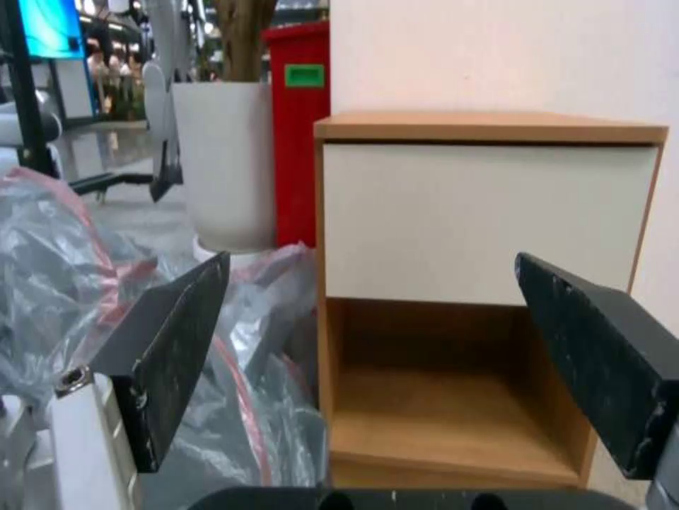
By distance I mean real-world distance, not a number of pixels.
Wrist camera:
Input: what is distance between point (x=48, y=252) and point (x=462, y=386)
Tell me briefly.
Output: Looks like 0.727 m.
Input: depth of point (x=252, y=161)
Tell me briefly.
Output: Somewhere near 1.030 m.
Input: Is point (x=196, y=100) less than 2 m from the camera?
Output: yes
